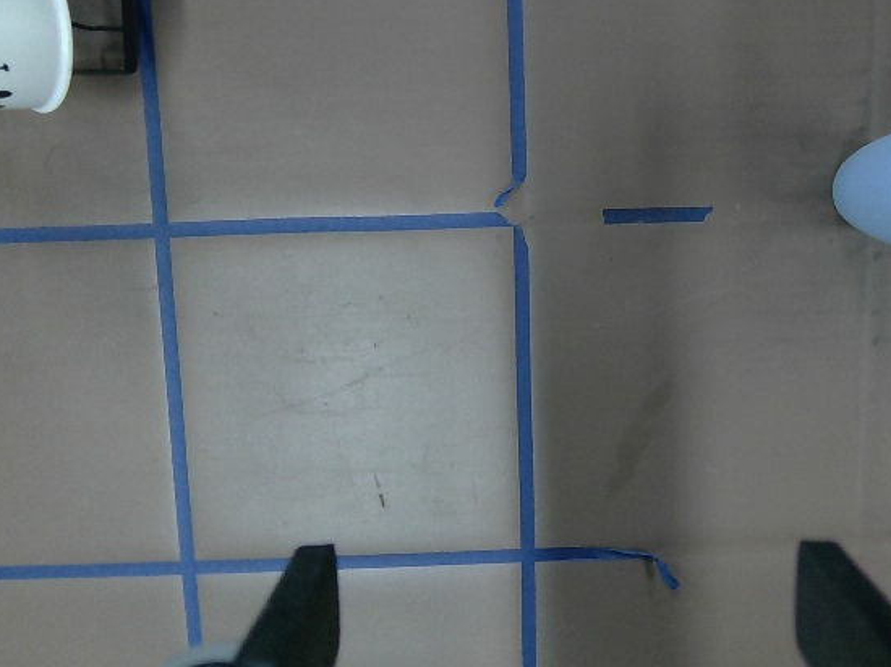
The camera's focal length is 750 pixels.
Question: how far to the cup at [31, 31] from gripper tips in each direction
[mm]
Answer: left by 250 millimeters, up by 158 millimeters and forward by 225 millimeters

